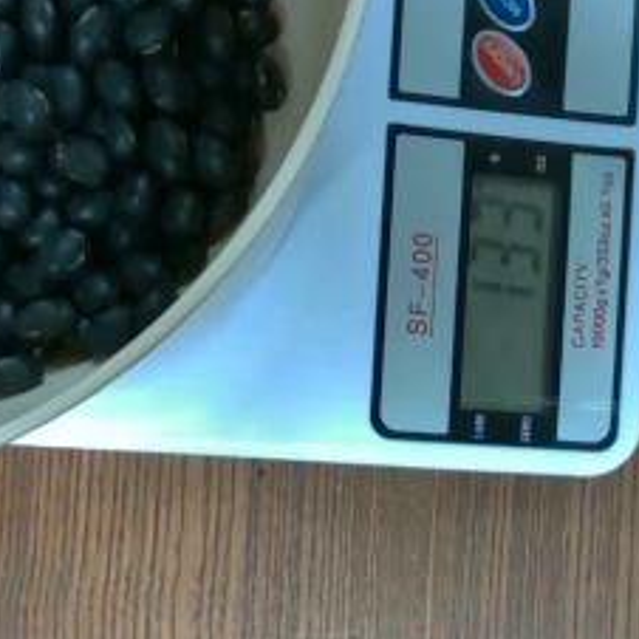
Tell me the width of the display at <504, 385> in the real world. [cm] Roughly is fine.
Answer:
around 2 cm
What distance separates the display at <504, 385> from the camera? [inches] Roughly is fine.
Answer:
around 8 in
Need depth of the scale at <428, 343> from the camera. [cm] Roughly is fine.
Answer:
around 20 cm
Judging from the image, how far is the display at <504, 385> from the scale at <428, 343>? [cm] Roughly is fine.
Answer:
around 2 cm
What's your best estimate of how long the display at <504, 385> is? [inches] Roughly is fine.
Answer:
around 2 in
